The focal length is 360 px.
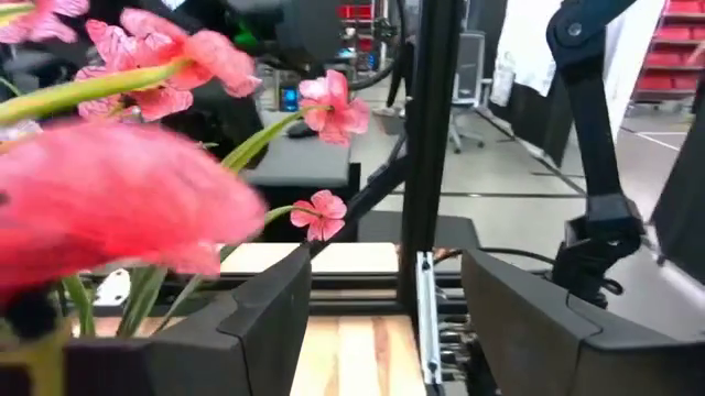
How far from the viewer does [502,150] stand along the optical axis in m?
3.654

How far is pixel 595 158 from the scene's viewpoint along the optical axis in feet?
1.460

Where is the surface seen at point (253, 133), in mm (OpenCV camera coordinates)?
(-62, -41, 217)

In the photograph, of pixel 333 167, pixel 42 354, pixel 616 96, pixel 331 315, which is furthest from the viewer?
pixel 616 96

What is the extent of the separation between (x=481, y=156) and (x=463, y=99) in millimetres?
635

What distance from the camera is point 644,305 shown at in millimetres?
1704

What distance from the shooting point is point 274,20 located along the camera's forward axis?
237 millimetres

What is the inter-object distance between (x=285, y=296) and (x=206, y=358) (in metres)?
0.032

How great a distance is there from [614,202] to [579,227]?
0.059 metres

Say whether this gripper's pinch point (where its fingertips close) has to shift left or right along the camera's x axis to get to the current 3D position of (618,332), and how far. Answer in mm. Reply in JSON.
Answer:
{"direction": "right", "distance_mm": 34}

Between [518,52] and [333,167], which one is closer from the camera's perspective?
[333,167]

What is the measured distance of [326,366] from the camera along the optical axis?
1.395 feet

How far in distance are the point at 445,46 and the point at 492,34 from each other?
4082mm

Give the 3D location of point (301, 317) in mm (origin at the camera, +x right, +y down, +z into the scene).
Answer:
(-14, 30, 92)

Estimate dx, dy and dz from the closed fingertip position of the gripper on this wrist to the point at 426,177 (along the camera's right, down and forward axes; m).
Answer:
(0.071, -0.046, 0.298)

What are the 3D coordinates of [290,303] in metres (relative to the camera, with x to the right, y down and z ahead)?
(-0.015, 0.023, 0.081)

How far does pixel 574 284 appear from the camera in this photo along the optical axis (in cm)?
49.4

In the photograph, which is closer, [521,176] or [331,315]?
[331,315]

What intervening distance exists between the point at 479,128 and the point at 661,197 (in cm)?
233.7

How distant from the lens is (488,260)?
9.5 cm

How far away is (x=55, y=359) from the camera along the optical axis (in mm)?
35

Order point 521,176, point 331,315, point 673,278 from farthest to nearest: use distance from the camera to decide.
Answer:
point 521,176, point 673,278, point 331,315

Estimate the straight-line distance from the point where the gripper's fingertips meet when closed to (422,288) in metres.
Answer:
0.355

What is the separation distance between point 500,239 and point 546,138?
5.698 ft

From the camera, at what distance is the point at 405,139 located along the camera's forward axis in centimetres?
39.2

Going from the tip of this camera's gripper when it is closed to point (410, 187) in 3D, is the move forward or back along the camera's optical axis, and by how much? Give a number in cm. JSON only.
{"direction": "forward", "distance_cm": 30.9}

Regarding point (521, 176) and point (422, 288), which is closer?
point (422, 288)
